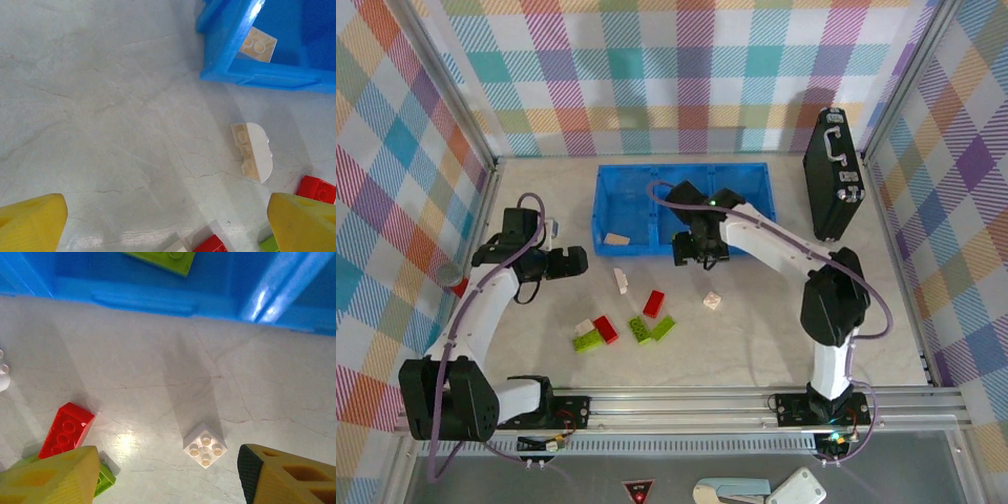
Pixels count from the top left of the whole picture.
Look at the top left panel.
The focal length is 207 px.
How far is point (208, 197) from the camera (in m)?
0.23
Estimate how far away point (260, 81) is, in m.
0.21
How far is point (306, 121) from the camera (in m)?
0.26
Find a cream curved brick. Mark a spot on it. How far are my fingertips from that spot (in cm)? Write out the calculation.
Where the fingertips would meet: at (166, 204), depth ≈ 9.3 cm
Cream curved brick: at (252, 152), depth ≈ 21.0 cm
Forward = object depth − fingertip depth = 21.0 − 9.3 = 11.7 cm
Right of the fingertips ≈ 8.8 cm
Down from the fingertips ≈ -0.9 cm
Distance = √(forward² + right² + down²) = √(11.7² + 8.8² + (-0.9)²) = 14.7 cm
